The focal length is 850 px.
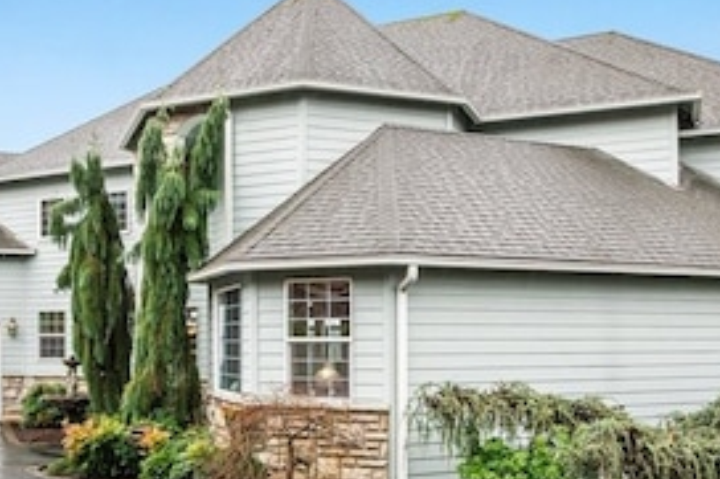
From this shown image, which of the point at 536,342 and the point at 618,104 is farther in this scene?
the point at 618,104

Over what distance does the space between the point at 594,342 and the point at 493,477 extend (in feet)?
9.41

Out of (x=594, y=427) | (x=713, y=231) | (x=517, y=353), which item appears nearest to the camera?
(x=594, y=427)

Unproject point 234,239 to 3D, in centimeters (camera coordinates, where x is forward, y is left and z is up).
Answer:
(1338, 202, -2)

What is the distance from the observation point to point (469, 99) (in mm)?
16382

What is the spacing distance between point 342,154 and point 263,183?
1.39m

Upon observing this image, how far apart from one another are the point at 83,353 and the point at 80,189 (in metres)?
2.87

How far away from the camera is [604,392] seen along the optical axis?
440 inches

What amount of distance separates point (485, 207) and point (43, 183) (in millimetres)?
13128

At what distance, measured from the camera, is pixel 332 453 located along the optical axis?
9.71 metres

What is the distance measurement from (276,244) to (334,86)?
4.14m

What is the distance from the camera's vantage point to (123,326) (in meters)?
14.8

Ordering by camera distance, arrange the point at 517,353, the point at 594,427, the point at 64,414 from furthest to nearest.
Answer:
the point at 64,414 > the point at 517,353 > the point at 594,427

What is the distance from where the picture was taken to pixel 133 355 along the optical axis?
13.7 metres

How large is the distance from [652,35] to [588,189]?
901 centimetres

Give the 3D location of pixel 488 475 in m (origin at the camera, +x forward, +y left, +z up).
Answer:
(9.19, -1.41, -2.61)

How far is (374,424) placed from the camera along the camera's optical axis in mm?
9671

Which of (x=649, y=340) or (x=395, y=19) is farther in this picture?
(x=395, y=19)

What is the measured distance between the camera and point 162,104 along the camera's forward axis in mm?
14845

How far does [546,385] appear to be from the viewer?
10.7 metres

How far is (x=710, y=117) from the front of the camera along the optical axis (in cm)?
1626

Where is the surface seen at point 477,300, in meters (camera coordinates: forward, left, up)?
(10.39, -1.42, -0.77)

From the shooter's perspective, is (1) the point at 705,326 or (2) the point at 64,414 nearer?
(1) the point at 705,326
